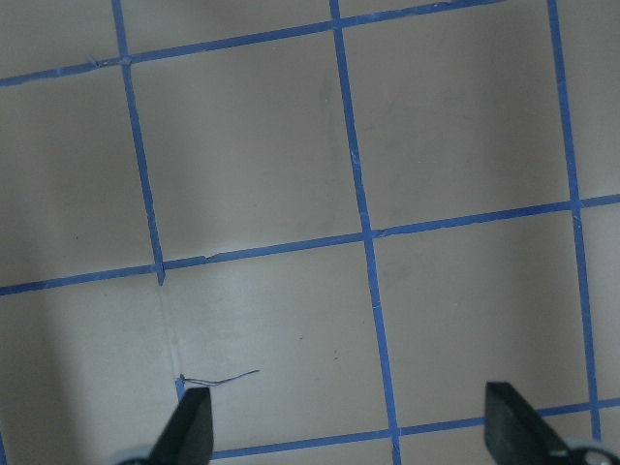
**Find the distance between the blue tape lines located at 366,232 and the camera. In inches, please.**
~20.4 in

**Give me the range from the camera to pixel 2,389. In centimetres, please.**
~54.8 cm

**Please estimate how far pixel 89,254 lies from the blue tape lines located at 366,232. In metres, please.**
~0.325 m

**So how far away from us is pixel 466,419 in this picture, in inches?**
~21.0 in

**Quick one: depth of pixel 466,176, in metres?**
~0.509 m

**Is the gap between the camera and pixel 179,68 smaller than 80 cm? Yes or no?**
yes

